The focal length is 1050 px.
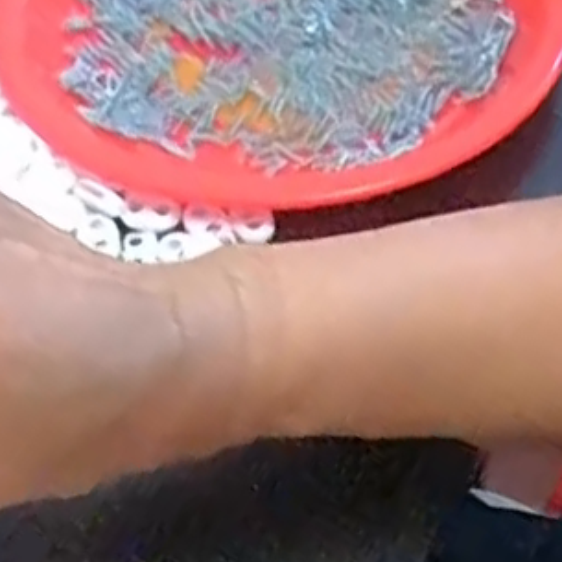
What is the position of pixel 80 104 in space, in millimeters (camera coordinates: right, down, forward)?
(-79, -69, 417)

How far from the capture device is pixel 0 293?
226mm

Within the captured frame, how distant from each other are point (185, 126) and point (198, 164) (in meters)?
0.023

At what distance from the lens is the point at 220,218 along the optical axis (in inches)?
14.86

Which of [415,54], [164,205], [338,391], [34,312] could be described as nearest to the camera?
[34,312]

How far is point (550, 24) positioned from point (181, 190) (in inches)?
6.30

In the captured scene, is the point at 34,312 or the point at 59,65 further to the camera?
the point at 59,65

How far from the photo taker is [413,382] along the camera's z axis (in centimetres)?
28.3

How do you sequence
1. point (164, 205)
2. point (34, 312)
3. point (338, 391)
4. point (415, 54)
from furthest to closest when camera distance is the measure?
1. point (415, 54)
2. point (164, 205)
3. point (338, 391)
4. point (34, 312)

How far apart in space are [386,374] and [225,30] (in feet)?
0.706

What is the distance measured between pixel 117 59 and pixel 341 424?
0.221 meters

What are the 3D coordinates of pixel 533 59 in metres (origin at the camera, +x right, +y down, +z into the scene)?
(0.098, -0.086, 0.409)

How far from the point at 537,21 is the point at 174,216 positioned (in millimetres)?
166

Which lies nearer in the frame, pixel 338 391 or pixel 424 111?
pixel 338 391

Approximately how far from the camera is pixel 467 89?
41.6cm

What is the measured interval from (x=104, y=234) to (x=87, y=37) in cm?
11.0

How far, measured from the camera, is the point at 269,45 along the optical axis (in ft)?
1.428

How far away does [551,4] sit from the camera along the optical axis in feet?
1.382

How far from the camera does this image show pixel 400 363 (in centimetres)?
28.1

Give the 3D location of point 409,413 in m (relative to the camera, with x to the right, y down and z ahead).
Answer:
(0.035, 0.036, 0.285)

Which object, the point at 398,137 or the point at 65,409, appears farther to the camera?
the point at 398,137

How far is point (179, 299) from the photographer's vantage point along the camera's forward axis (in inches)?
10.35

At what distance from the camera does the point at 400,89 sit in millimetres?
414
